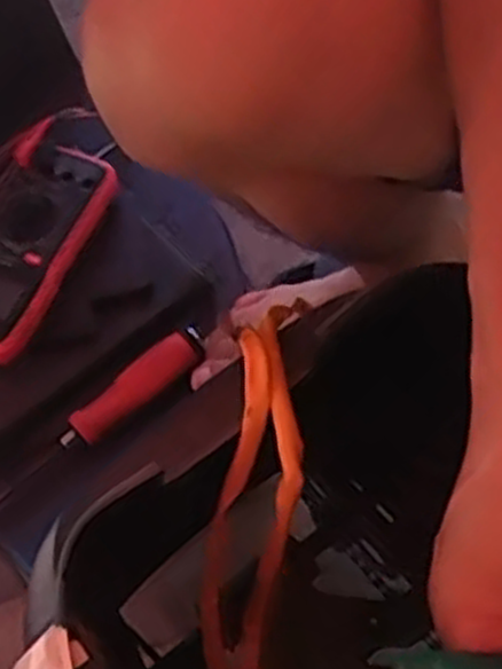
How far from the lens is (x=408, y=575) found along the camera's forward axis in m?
0.661

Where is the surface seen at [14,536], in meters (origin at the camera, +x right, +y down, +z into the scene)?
(-0.171, 0.146, 0.649)

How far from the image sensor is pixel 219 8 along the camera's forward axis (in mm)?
360

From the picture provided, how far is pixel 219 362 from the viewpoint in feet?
2.249

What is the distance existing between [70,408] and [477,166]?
44.1cm

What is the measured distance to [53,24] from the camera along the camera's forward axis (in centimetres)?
91.6

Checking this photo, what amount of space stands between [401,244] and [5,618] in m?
0.584

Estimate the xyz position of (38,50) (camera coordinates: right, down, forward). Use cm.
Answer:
(-20.9, -27.6, 91.8)

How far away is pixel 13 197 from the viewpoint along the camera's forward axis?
2.310 ft

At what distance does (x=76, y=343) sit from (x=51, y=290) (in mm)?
43

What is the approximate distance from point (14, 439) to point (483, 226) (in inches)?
17.68

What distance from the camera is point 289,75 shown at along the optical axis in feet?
1.207

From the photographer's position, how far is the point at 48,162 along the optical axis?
0.715m

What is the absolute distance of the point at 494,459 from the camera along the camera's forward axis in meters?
0.291

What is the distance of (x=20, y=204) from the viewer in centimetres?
70.0

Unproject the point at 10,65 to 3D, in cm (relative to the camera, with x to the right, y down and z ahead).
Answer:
(-23.3, -25.9, 90.6)

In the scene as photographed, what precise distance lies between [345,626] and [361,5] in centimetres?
41.8
